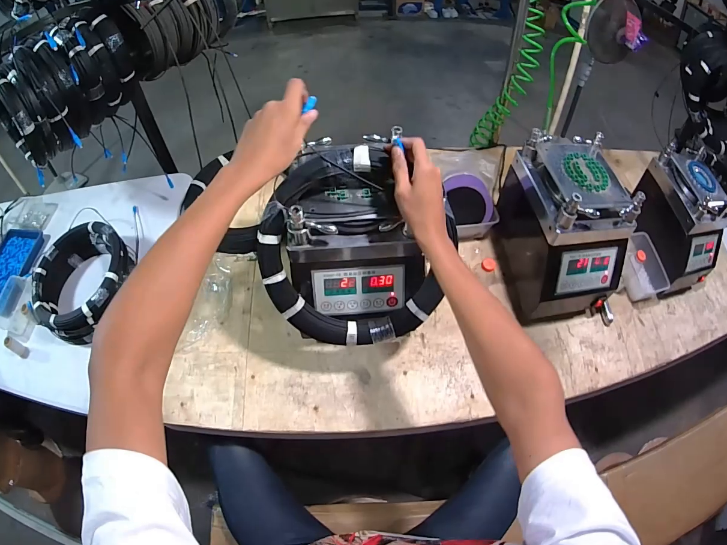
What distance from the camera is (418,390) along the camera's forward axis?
0.665m

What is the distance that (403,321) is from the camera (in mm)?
596

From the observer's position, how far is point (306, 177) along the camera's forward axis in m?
0.518

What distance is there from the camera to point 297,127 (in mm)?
429

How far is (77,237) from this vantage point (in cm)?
74.5

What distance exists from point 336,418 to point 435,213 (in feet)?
1.322

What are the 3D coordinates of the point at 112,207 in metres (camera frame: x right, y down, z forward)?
(-0.766, -0.185, 0.932)

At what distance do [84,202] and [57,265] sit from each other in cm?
33.1

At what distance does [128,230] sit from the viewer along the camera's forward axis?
871 millimetres

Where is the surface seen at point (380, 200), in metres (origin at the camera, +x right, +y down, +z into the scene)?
(0.026, -0.108, 0.550)

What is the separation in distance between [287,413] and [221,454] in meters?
0.200

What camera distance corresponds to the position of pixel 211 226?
341 mm

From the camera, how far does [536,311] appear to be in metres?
0.723

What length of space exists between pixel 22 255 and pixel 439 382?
50.99 inches

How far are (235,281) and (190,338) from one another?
165 millimetres

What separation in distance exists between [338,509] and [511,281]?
2.024 feet

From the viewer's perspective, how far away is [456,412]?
643mm

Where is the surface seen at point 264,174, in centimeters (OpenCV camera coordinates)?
(-10.9, -10.9, 39.1)
